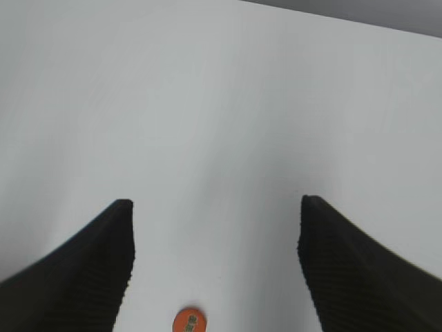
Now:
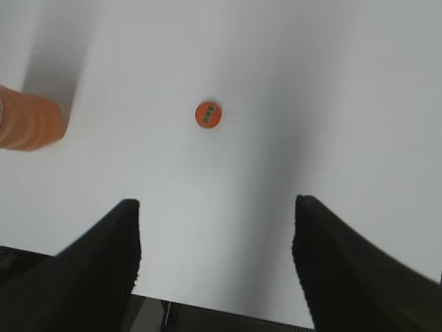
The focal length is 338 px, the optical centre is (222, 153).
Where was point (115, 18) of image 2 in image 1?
[83, 202]
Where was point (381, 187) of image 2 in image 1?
out of view
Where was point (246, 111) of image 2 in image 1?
[238, 311]
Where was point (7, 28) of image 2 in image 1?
out of view
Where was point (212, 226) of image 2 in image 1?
out of view
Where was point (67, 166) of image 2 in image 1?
out of view
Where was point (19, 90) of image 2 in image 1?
out of view
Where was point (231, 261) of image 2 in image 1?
out of view
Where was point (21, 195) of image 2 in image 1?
out of view
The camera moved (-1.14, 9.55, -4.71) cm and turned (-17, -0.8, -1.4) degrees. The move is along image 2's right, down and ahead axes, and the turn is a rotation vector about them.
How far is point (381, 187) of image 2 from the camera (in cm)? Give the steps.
Match in image 1: out of view, so can't triangulate
Estimated depth ≈ 39.0 cm
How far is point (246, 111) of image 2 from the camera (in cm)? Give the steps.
Match in image 1: (238, 311)
Lens distortion: small
Corrected for the turn = (238, 311) rotated by (17, 0.8, 1.4) degrees = (239, 201)
Disparity in y = 201 − 111 = 90 px
Pixels from centre = 201 − 153 = 48 px
Depth = (focal length × move down − pixels from centre × move ahead) / disparity = (338 × 9.55 − 48 × (-4.71)) / 90 = (3227.9 − (-226.08)) / 90 = 3453.98 / 90 = 38.4 cm
